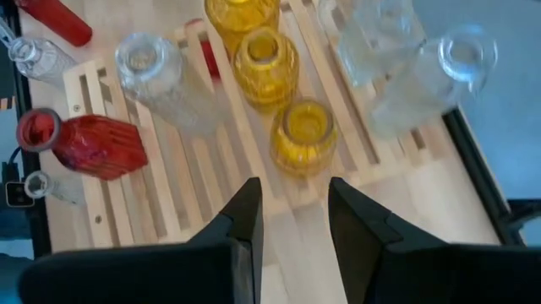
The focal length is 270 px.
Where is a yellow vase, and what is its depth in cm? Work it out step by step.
Pixel: (265, 60)
Edge pixels: (239, 83), (297, 54)
Apparent size = sqrt((297 - 239)**2 + (83 - 54)**2) = 65 px
True size ~ 5.8 cm
Distance = focal length * true size / apparent size = 270 * 5.8 / 65 = 24.1 cm
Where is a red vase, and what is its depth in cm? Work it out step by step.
Pixel: (95, 143)
Edge pixels: (75, 169), (90, 115)
Apparent size = sqrt((90 - 75)**2 + (169 - 115)**2) = 56 px
True size ~ 5.1 cm
Distance = focal length * true size / apparent size = 270 * 5.1 / 56 = 24.6 cm
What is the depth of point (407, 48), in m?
0.244
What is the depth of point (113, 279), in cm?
3.6
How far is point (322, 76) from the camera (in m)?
0.321
